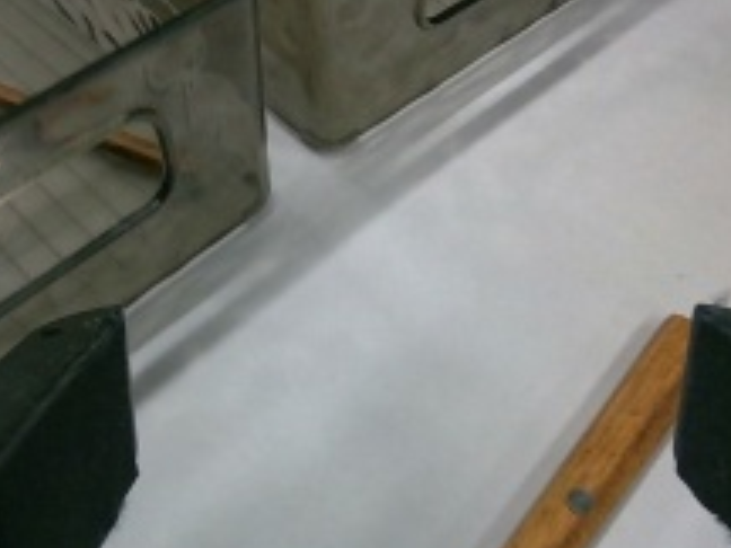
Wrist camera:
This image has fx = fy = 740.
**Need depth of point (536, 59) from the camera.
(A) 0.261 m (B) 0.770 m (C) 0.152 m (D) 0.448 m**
(A)

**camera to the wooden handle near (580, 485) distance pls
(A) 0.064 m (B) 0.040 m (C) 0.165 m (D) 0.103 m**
(C)

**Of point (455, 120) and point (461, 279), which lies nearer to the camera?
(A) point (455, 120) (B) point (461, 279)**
(B)

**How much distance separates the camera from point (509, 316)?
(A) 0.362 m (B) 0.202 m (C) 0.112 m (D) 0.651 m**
(B)

